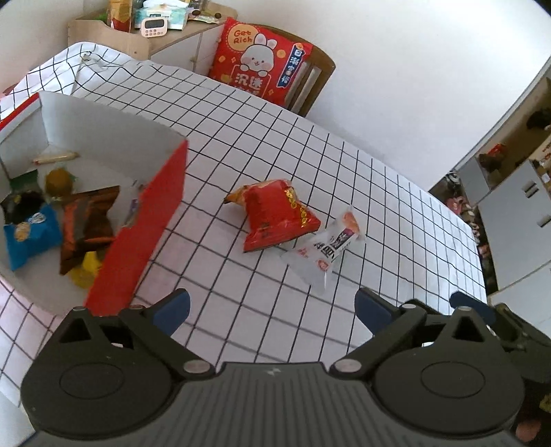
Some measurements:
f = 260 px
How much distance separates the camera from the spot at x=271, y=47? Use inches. Roughly 31.6 inches from the viewpoint.
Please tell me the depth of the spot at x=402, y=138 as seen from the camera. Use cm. Depth: 108.6 centimeters.
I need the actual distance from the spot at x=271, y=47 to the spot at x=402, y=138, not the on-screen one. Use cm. 73.6 centimeters
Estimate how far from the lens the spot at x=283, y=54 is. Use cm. Approximately 82.3 centimeters.
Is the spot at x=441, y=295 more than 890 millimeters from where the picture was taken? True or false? False.
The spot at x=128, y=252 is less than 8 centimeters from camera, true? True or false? False.
